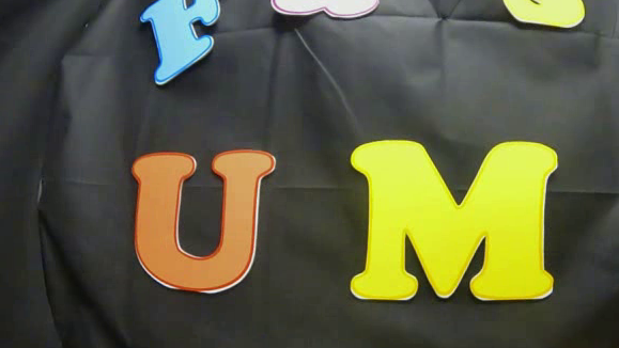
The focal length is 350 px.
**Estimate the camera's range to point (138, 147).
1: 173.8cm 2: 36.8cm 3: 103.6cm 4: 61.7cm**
2

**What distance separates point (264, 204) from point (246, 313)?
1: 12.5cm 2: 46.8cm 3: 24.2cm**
1

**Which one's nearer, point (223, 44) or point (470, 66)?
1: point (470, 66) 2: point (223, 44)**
1

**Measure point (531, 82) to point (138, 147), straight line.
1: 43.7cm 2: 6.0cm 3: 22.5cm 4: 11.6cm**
1

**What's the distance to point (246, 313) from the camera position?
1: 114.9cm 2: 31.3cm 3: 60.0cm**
2

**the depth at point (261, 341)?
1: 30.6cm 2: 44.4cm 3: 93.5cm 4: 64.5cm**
1

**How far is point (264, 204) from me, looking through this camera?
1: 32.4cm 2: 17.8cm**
1

